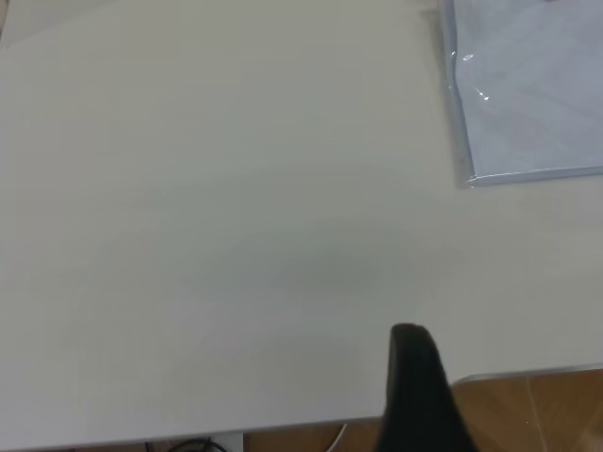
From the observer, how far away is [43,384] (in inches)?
18.95

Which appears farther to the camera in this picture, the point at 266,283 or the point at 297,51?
the point at 297,51

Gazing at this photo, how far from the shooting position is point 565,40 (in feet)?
2.003

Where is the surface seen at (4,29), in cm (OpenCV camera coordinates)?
(-34.3, -23.0, 65.7)

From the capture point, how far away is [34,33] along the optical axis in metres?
0.653

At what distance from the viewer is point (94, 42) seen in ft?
2.108

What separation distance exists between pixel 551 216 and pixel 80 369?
1.416 feet

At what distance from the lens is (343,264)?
516 mm

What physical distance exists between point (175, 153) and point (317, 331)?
230mm

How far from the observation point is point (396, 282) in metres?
0.506

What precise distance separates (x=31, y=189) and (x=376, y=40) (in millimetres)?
384

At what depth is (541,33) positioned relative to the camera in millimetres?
616

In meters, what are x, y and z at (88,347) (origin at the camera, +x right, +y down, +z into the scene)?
(-0.186, 0.098, 0.493)

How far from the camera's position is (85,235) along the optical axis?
21.23 inches

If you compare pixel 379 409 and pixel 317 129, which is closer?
pixel 379 409

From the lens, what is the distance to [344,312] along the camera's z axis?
19.55 inches

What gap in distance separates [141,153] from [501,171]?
0.350m

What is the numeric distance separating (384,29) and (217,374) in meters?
0.404

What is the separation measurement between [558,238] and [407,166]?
0.149 m

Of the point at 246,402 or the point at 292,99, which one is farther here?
the point at 292,99

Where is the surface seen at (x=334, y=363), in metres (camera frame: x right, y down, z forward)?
(0.022, 0.109, 0.478)
